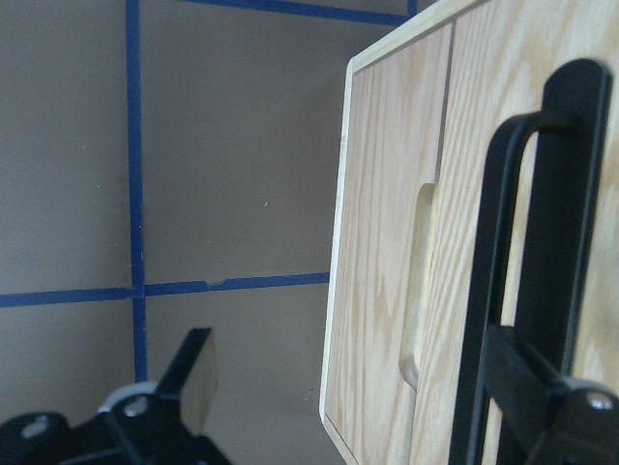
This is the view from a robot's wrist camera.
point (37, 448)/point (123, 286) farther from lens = point (123, 286)
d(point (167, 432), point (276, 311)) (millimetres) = 319
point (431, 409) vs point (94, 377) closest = point (431, 409)
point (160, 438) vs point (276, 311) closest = point (160, 438)
